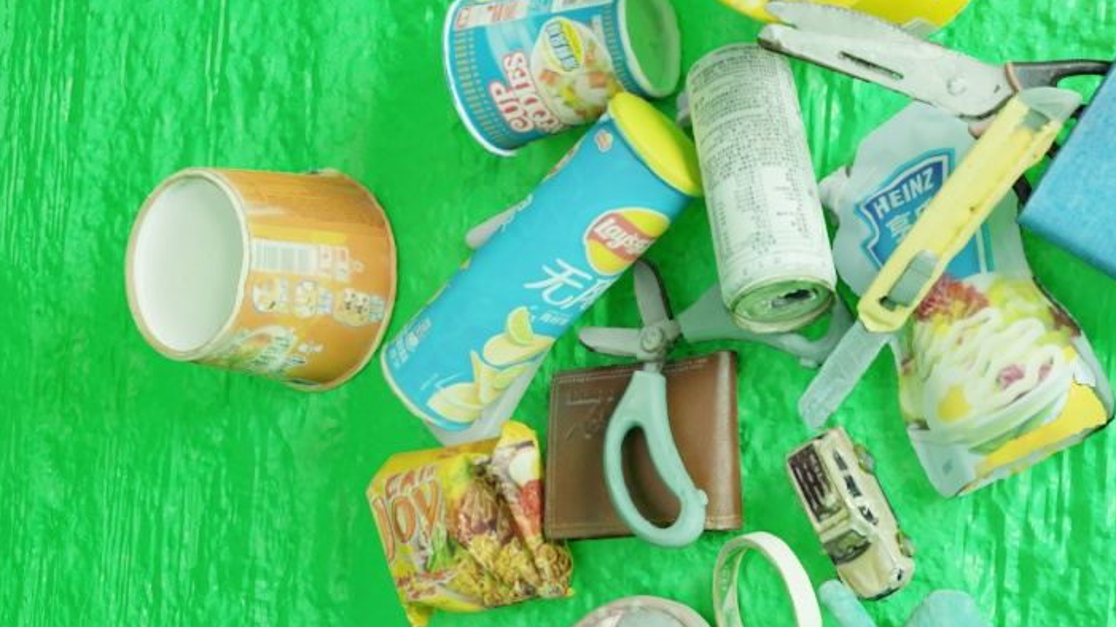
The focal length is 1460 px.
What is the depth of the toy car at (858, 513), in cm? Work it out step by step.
Edge pixels: (814, 436), (892, 594)
Actual size across the view ~ 9.0 cm
Size in the image = sqrt((892 - 814)**2 + (594 - 436)**2) = 176 px
Distance from the camera = focal length * actual size / size in the image = 1460 * 9.0 / 176 = 74.7 cm
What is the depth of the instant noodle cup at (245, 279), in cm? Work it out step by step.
Edge pixels: (125, 278), (397, 278)
Actual size across the view ~ 17.6 cm
Size in the image = 397 - 125 = 272 px
Distance from the camera = focal length * actual size / size in the image = 1460 * 17.6 / 272 = 94.5 cm
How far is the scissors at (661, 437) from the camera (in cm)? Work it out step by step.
Edge pixels: (837, 299), (660, 546)
Actual size across the view ~ 16.2 cm
Size in the image = sqrt((837 - 660)**2 + (546 - 299)**2) = 304 px
Distance from the camera = focal length * actual size / size in the image = 1460 * 16.2 / 304 = 77.8 cm
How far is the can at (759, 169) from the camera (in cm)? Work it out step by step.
Edge pixels: (728, 44), (787, 332)
Actual size across the view ~ 15.2 cm
Size in the image = sqrt((787 - 728)**2 + (332 - 44)**2) = 294 px
Distance from the camera = focal length * actual size / size in the image = 1460 * 15.2 / 294 = 75.5 cm
